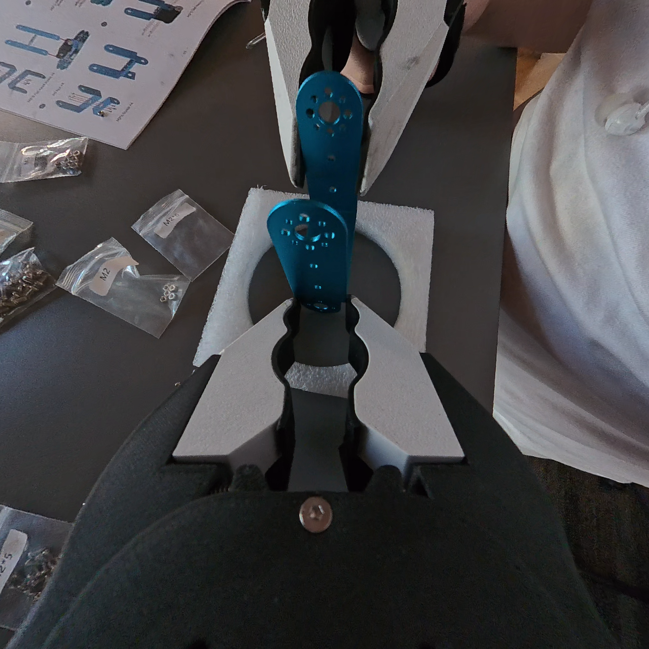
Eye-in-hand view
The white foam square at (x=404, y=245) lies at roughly 16.6 cm from the camera.
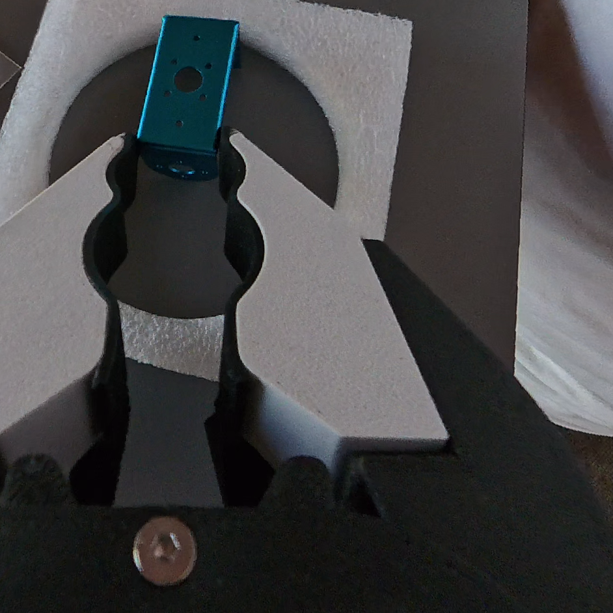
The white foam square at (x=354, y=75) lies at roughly 16.0 cm from the camera.
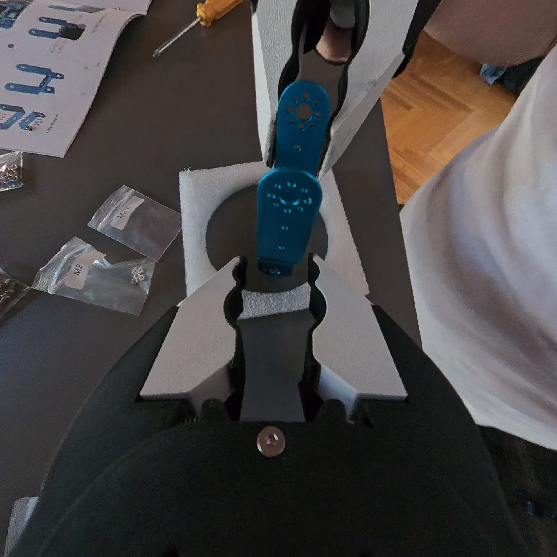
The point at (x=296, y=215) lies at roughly 10.0 cm from the camera.
